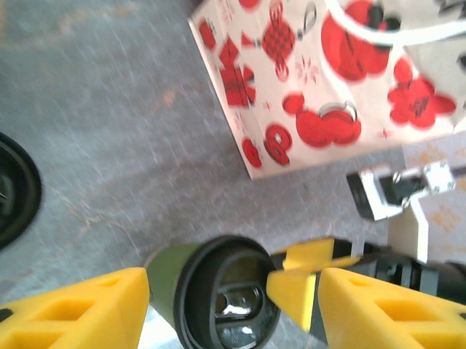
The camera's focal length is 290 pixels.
Along the gripper's own axes, the red-and-white bag @ column 322, row 81 is offset from the fingertips by 73 mm right, 39 mm up and 178 mm forward.
The side-to-side move that centers the gripper on the round black plastic lid @ column 20, row 178 is 146 mm left.
Projected onto the approach axis, the distance from the fingertips to the round black plastic lid @ column 20, row 178 comes to 102 mm.
